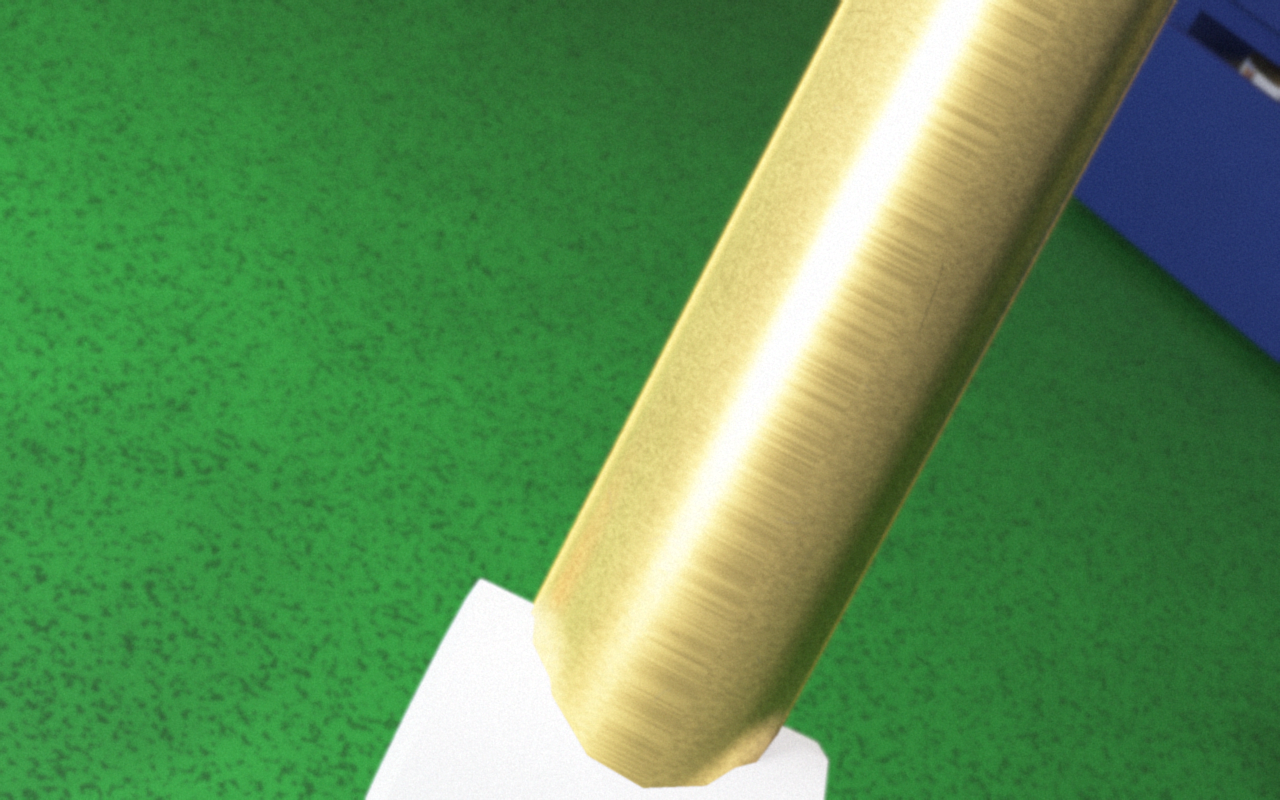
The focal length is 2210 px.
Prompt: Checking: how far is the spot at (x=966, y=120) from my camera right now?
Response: 12.6 inches or so.

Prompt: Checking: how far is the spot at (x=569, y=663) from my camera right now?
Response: 13.5 inches or so.

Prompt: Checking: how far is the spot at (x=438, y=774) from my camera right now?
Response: 13.2 inches or so.

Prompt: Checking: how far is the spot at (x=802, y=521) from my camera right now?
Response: 13.1 inches or so.

